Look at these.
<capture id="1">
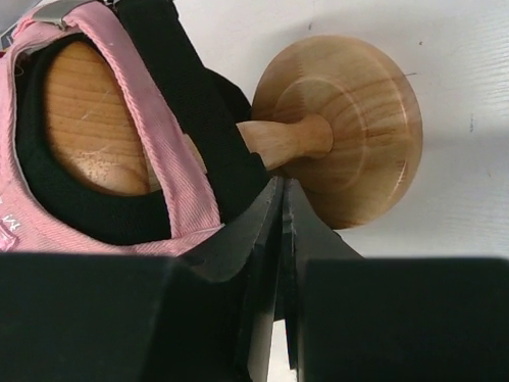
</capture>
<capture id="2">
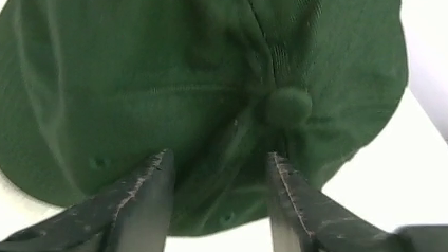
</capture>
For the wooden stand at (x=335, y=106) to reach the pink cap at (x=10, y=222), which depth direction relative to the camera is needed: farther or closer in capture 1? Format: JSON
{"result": "closer"}
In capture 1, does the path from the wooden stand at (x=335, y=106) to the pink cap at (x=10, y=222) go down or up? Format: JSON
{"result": "down"}
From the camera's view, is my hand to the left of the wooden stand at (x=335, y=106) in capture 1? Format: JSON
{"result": true}
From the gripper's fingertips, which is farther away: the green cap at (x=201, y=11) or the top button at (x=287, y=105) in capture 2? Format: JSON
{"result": "green cap"}
